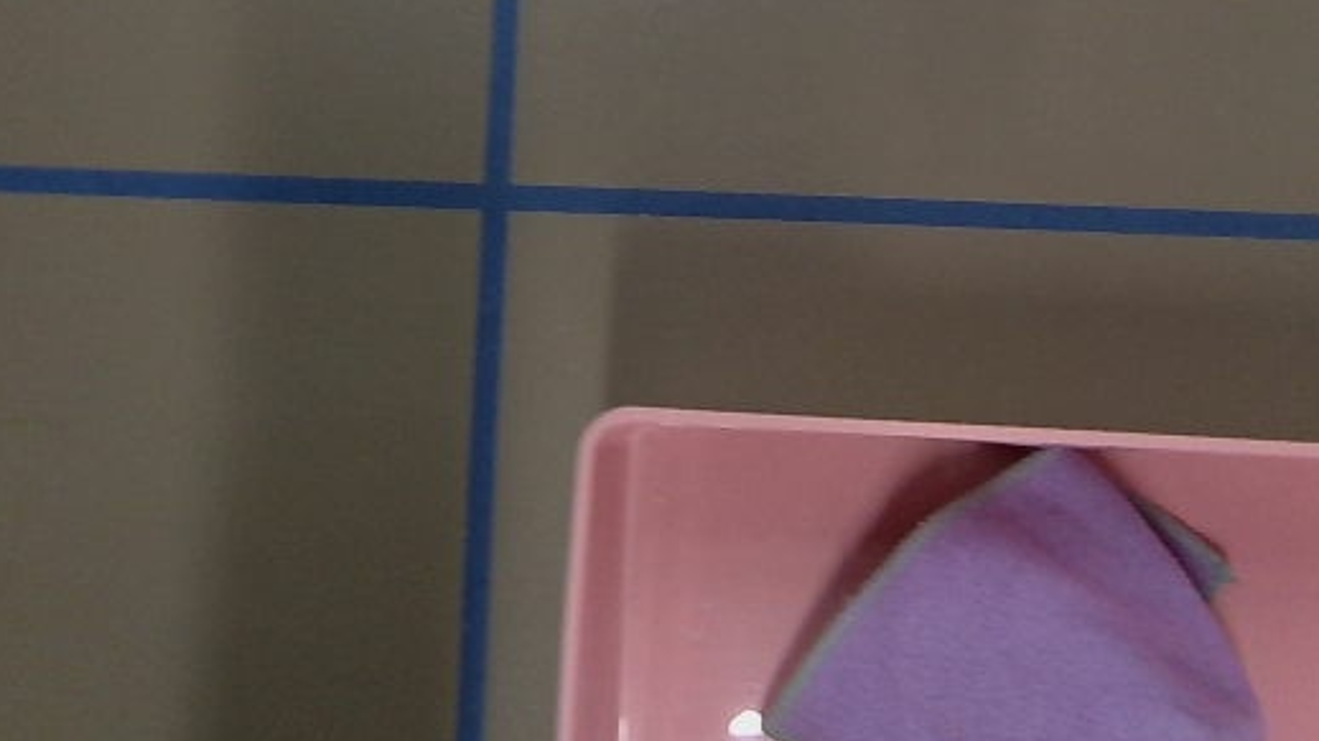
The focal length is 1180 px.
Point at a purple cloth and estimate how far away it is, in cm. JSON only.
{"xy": [1035, 650], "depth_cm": 38.3}
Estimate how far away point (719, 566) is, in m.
0.436
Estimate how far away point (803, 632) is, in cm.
43.5
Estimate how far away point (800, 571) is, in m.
0.437
